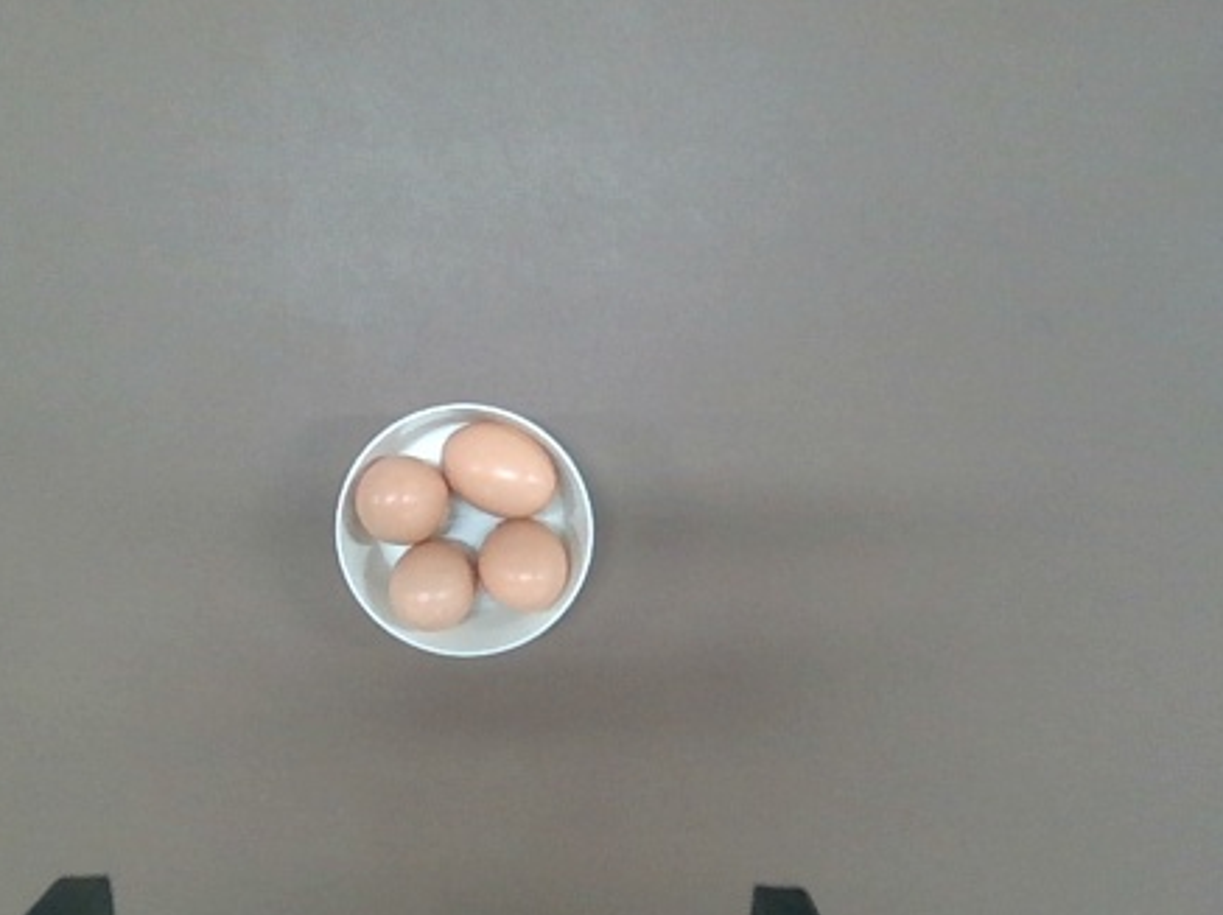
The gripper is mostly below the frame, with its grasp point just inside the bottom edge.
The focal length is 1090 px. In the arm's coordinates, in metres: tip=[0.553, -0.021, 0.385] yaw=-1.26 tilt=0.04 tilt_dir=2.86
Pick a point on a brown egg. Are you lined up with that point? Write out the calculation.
Brown egg: pixel (521, 555)
Going straight down, the gripper lands at: (498, 534)
Offset right in the picture ≈ 0.011 m
Offset up in the picture ≈ -0.008 m
Picture right, in the arm's axes = (cos(yaw), sin(yaw)) = (cos(-1.26), sin(-1.26)) = (0.306, -0.952)
Picture up, in the arm's axes = (-sin(yaw), cos(yaw)) = (0.952, 0.306)
Move = offset right × picture right + offset up × picture up = 0.011 × (0.306, -0.952) + (-0.008) × (0.952, 0.306) = (-0.004, -0.013) m
Target = tip + move = (0.553, -0.021) + (-0.004, -0.013) = (0.549, -0.034) m
Distance to move = √((-0.004)² + (-0.013)²) = 0.014 m
Lined up (within 0.02 m)? 0.014 < 0.02, so yes
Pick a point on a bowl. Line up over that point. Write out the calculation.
Bowl: pixel (491, 630)
Going straight down, the gripper lands at: (498, 534)
Offset right in the picture ≈ -0.003 m
Offset up in the picture ≈ -0.046 m
Picture right, in the arm's axes = (cos(yaw), sin(yaw)) = (cos(-1.26), sin(-1.26)) = (0.306, -0.952)
Picture up, in the arm's axes = (-sin(yaw), cos(yaw)) = (0.952, 0.306)
Move = offset right × picture right + offset up × picture up = -0.003 × (0.306, -0.952) + (-0.046) × (0.952, 0.306) = (-0.045, -0.011) m
Target = tip + move = (0.553, -0.021) + (-0.045, -0.011) = (0.508, -0.032) m
Distance to move = √((-0.045)² + (-0.011)²) = 0.046 m
Lined up before the move (within 0.02 m)? 0.046 ≥ 0.02, so no
